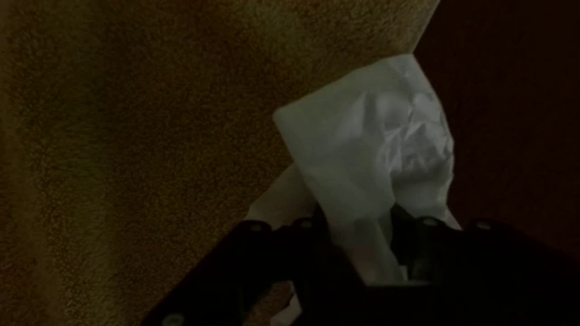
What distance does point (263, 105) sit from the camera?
0.169m

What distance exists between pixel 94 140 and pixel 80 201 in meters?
0.033

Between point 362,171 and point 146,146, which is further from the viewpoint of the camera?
point 146,146

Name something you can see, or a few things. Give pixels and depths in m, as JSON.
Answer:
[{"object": "napkin", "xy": [353, 168], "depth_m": 0.129}]

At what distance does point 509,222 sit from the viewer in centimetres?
16.7

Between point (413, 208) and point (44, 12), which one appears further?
point (44, 12)

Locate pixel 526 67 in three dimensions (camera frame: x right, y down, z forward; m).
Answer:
(0.119, -0.050, 0.169)

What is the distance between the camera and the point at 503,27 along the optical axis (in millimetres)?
171

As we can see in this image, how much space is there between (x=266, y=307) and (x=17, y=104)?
0.160m

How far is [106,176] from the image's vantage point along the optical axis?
175 mm

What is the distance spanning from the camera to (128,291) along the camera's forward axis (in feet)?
0.576

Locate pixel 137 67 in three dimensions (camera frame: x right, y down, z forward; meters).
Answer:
(-0.080, -0.051, 0.172)

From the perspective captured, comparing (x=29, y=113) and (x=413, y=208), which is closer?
(x=413, y=208)

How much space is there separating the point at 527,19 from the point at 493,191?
0.090 meters

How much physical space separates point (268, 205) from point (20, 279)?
0.139 metres

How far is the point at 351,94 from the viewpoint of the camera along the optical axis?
128 millimetres

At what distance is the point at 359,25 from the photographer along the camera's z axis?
167mm

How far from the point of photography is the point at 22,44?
0.161 meters
